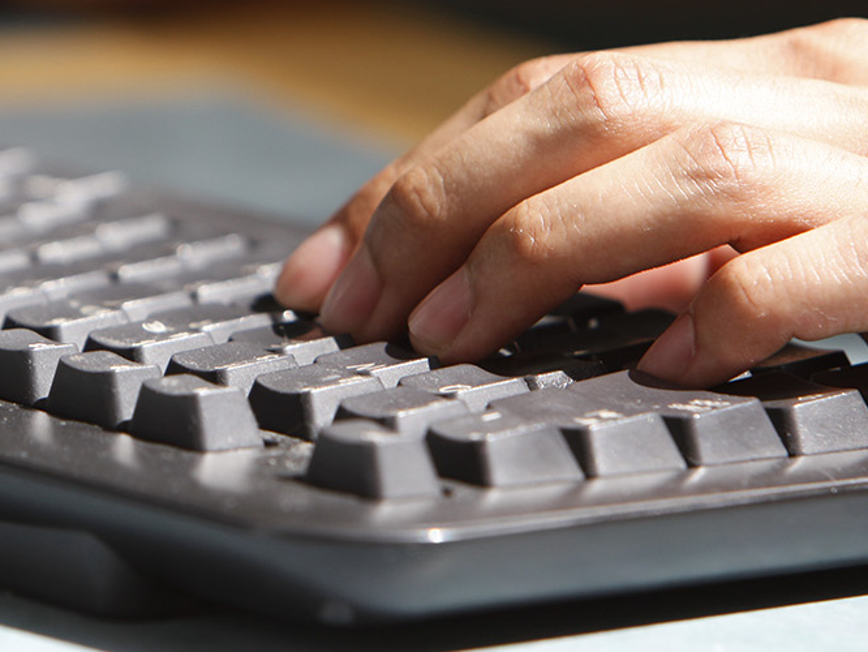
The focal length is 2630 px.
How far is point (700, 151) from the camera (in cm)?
31.7
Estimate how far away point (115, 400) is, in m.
0.30
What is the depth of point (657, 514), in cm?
27.2
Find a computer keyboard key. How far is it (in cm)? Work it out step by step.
Position in the image: (694, 417)
Edges: (579, 382), (787, 453)
Size in pixels = sqrt((787 - 579)^2 + (453 - 382)^2) = 220 px
Real size ≈ 2.4 cm
Depth = focal length * real size / size in pixels = 2630 * 2.4 / 220 = 28.7 cm
